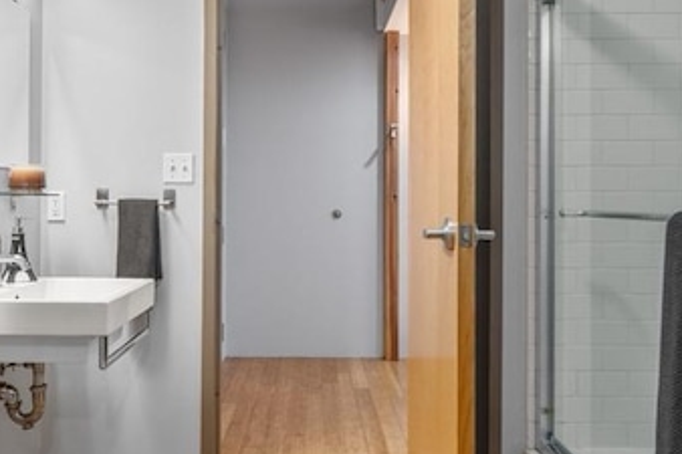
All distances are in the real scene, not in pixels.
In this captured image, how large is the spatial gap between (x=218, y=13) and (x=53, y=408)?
1618mm

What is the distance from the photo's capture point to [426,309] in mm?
2269

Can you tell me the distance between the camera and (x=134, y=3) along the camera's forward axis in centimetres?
274

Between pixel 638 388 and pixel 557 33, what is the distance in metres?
0.99

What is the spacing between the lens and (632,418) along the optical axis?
6.21 feet

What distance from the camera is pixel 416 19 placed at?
2453 millimetres

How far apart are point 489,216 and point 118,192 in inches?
53.7

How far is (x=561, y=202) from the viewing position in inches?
84.7

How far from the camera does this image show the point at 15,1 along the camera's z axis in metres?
2.50

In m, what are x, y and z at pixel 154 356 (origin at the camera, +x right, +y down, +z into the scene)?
(-0.70, 0.48, 2.76)

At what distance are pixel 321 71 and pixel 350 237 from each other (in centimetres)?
110

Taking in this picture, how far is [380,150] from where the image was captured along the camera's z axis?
4853mm

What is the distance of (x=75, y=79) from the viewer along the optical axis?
108 inches

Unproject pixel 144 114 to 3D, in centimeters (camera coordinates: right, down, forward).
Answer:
(-74, -43, 275)

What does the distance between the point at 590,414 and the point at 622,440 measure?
0.54 ft

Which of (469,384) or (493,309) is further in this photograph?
(493,309)

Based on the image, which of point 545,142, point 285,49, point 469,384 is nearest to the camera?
point 469,384

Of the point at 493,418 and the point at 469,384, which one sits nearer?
the point at 469,384

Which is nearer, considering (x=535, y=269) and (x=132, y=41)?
(x=535, y=269)

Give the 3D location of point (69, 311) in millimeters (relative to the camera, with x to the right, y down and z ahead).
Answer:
(-748, 233, 2006)

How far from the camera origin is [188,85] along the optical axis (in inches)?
108

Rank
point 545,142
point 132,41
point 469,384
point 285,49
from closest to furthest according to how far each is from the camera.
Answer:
point 469,384 → point 545,142 → point 132,41 → point 285,49

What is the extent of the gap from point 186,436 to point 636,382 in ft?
5.32
